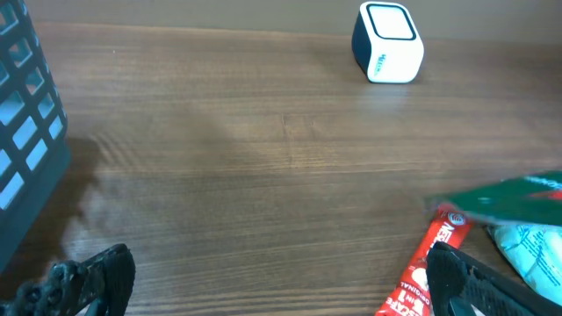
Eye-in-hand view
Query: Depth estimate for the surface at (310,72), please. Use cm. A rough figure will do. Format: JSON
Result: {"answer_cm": 47}
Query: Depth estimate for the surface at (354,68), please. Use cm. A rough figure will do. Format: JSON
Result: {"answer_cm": 49}
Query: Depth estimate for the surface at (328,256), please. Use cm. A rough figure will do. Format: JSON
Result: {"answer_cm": 24}
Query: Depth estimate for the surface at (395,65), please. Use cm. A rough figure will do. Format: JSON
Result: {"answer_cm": 45}
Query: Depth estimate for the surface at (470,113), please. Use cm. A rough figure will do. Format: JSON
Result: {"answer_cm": 43}
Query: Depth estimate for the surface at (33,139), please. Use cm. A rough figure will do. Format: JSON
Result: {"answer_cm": 22}
